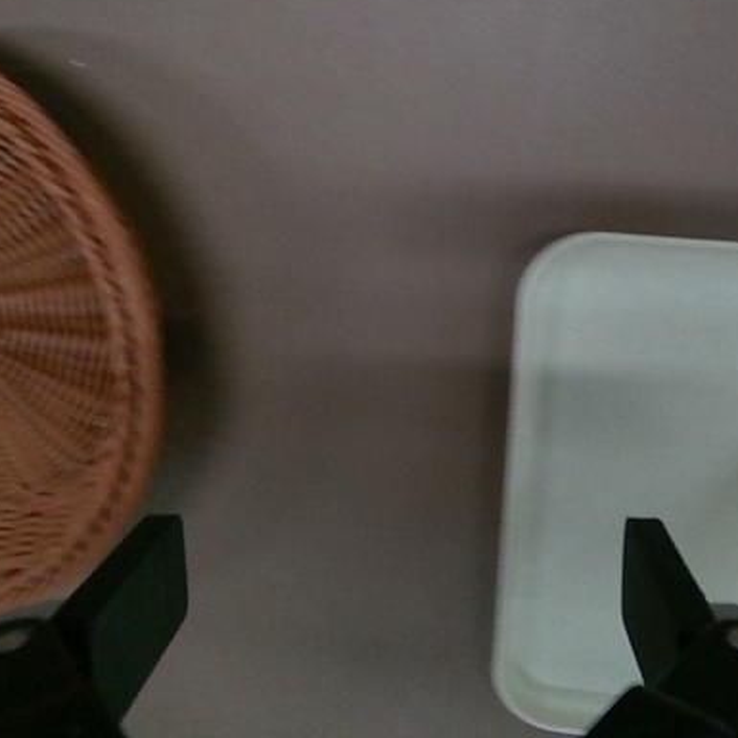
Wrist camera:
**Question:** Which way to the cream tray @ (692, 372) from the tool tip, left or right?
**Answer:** right

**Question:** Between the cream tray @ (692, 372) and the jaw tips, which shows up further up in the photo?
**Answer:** the cream tray @ (692, 372)

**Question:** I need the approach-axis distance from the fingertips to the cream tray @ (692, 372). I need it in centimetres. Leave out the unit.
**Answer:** 17.5

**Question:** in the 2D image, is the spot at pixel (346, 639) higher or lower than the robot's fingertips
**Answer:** lower

